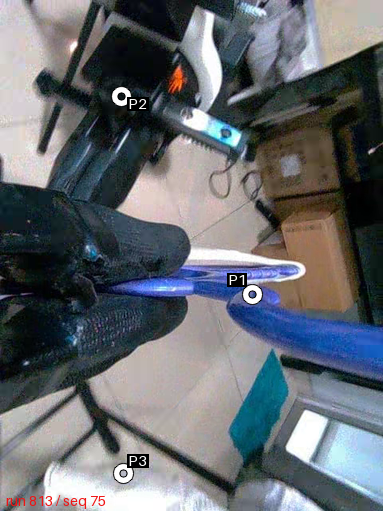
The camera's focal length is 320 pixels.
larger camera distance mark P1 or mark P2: mark P2
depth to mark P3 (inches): 20.3
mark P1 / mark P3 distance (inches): 22.9
